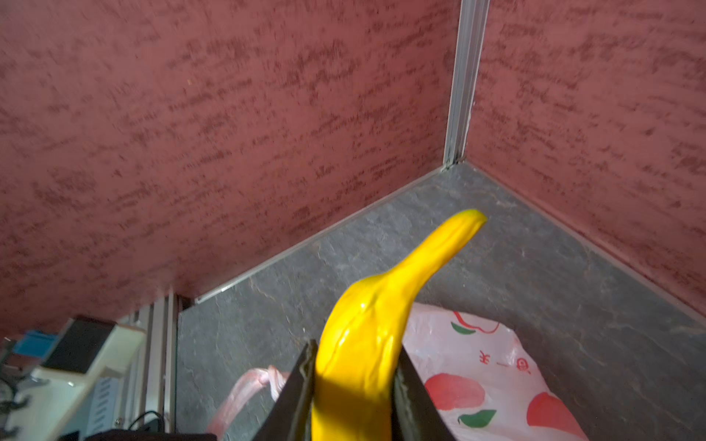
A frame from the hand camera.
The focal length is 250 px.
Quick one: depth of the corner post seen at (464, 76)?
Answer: 51.9 centimetres
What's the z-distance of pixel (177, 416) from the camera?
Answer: 37.5 centimetres
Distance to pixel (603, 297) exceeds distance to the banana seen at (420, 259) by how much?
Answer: 28.6 centimetres
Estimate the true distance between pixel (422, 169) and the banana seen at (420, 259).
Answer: 61.3 centimetres
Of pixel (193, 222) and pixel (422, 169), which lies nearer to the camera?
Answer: pixel (193, 222)
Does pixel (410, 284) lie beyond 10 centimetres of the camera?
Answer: nope
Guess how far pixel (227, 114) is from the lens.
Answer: 37.5 centimetres
